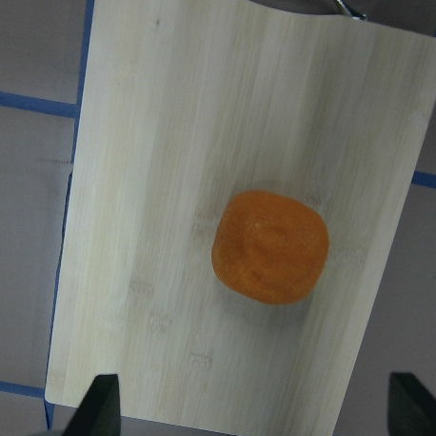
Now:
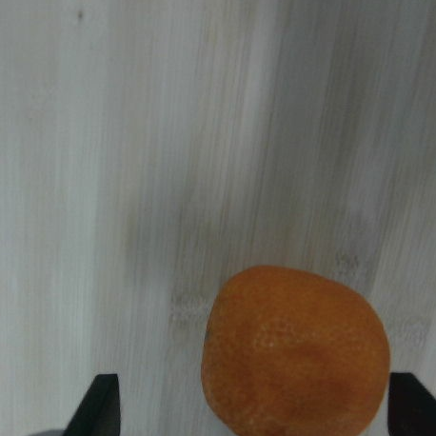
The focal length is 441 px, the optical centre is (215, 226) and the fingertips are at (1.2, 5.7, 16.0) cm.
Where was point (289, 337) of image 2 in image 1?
[268, 221]
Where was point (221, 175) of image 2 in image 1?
[235, 132]
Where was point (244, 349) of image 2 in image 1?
[240, 225]
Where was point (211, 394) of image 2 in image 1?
[218, 257]
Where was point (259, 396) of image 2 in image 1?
[247, 253]
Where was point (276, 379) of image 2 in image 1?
[258, 243]
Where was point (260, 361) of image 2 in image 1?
[249, 232]
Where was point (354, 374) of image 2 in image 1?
[304, 246]
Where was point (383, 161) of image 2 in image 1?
[341, 133]
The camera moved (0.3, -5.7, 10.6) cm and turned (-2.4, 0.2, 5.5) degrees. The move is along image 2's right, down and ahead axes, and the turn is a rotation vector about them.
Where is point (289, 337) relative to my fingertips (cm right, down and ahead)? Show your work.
Match in image 1: (268, 221)
Lens distortion: small
With the camera's turn undone = (268, 221) rotated by (2.4, -0.2, -5.5) degrees = (265, 198)
Parallax in y = 198 − 337 = -139 px
Pixels from centre = 198 − 226 = -28 px
Depth = (focal length × move down − pixels from centre × move ahead) / parallax = (441 × (-5.7) − (-28) × 10.6) / (-139) = (-2513.7 − (-296.8)) / (-139) = -2216.9 / (-139) = 15.9 cm
Right of the camera = (x − centre x) × depth / focal length = (289 − 215) × 15.9 / 441 = 2.7 cm
Down from the camera = (y − centre y) × depth / focal length = (337 − 226) × 15.9 / 441 = 4.0 cm
Offset = (right, down, depth) − fingertips = (2.7, 4.0, 15.9) − (1.2, 5.7, 16.0) = (1.5, -1.7, -0.1) cm
Between the fingers? maybe
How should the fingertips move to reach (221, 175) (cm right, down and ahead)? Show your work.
Match in image 1: (235, 132)
Lens distortion: small
With the camera's turn undone = (235, 132) rotated by (2.4, -0.2, -5.5) degrees = (224, 111)
Parallax in y = 111 − 175 = -64 px
Pixels from centre = 111 − 226 = -115 px
Depth = (focal length × move down − pixels from centre × move ahead) / parallax = (441 × (-5.7) − (-115) × 10.6) / (-64) = (-2513.7 − (-1219)) / (-64) = -1294.7 / (-64) = 20.2 cm
Right of the camera = (x − centre x) × depth / focal length = (221 − 215) × 20.2 / 441 = 0.3 cm
Down from the camera = (y − centre y) × depth / focal length = (175 − 226) × 20.2 / 441 = -2.3 cm
Offset = (right, down, depth) − fingertips = (0.3, -2.3, 20.2) − (1.2, 5.7, 16.0) = (-0.9, -8.0, 4.2) cm
Between the fingers? no
